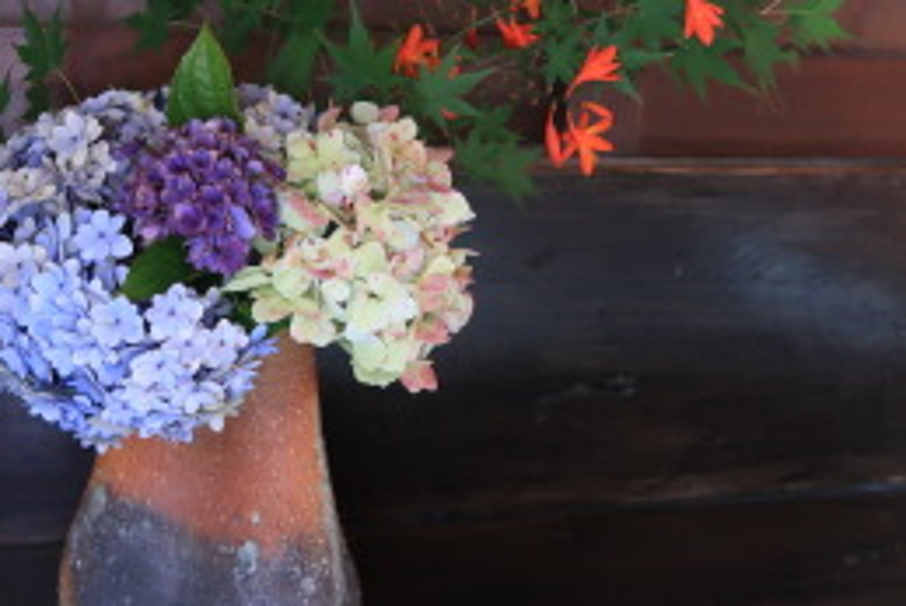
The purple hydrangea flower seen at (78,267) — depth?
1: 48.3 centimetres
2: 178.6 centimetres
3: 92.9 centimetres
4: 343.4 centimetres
3
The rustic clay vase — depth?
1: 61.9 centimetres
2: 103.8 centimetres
2
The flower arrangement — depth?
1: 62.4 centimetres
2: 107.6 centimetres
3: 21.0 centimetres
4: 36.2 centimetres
2
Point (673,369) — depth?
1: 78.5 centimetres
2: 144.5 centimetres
2
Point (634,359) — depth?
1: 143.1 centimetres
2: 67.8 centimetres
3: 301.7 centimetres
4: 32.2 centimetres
1
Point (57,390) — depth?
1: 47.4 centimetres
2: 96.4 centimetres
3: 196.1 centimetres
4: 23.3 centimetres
2
